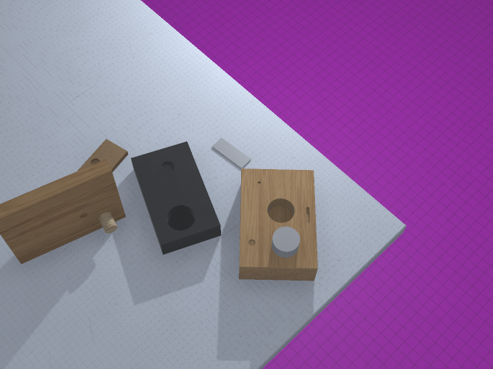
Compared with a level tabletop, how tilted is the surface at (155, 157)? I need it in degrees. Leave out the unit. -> 0
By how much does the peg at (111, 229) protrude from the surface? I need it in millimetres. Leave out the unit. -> 27
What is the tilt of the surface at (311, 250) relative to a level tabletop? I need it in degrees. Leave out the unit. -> 0
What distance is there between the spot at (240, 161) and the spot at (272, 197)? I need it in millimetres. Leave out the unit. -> 119
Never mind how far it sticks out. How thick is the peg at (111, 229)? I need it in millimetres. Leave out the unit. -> 21
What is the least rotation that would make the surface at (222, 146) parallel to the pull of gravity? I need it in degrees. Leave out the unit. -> 90
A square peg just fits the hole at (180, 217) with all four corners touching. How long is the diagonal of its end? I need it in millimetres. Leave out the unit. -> 45
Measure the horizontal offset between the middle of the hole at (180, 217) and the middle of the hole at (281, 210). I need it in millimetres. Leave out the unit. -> 160
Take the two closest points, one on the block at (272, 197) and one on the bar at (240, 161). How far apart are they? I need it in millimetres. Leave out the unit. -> 29
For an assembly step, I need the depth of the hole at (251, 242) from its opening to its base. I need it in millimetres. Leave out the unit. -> 4
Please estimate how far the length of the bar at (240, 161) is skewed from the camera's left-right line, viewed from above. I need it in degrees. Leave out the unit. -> 40
